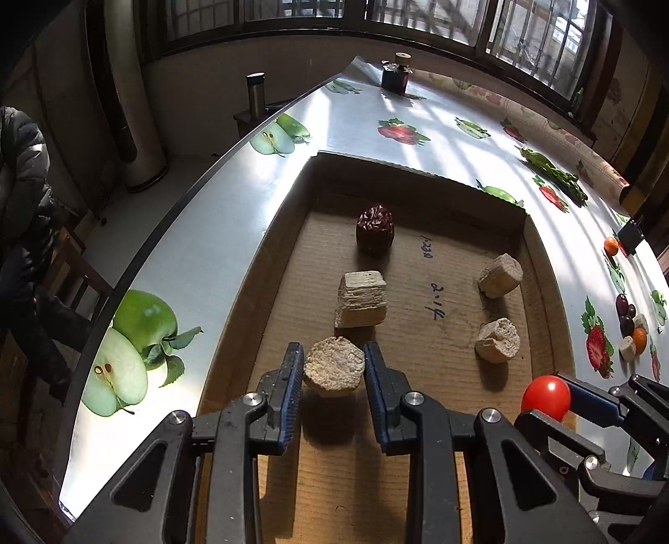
Input: How far does the camera sit from point 431,83? [inches] A rough figure will do. Digits only.
Output: 17
Input: In the actual world, point 127,173 is how far from point 417,152? [inches] A rough figure will do. Digits only.
Output: 70
Input: Can you see whether point 271,252 or point 226,87 is farther from the camera?
Output: point 226,87
Input: Any idea how far point 271,252 is from point 121,223? [inches] A rough figure will do. Digits only.
Output: 65
Input: Estimate the camera's range to point 417,152. [inches] A rough figure will do. Digits only.
Output: 11
Input: How far off is point 348,276 from point 431,83? [inches] A rough figure will do. Digits only.
Output: 24
Input: Find the depth of point 127,173. [inches] A rough figure will do. Digits only.
Output: 46
Input: is the camera less than 10 inches away from point 348,276
(Y/N)
Output: Y
